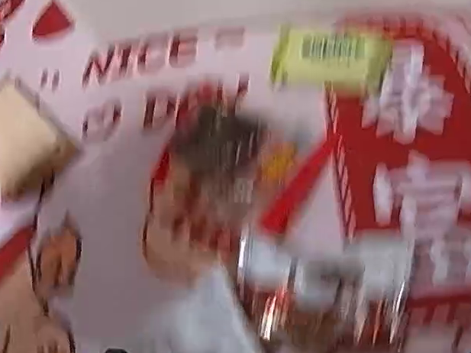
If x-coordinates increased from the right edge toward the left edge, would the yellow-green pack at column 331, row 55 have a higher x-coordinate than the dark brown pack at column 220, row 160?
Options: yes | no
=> no
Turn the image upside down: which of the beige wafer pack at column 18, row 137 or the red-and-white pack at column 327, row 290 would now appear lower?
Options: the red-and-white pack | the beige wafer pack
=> the beige wafer pack
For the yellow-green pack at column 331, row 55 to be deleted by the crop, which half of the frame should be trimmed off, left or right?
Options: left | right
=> right
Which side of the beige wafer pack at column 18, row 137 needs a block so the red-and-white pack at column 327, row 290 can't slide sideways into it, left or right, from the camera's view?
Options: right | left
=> right
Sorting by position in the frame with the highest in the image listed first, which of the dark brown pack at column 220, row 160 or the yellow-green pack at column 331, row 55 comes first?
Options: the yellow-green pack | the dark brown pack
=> the yellow-green pack
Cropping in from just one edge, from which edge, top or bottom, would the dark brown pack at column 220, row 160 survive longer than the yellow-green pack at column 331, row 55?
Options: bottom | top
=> top
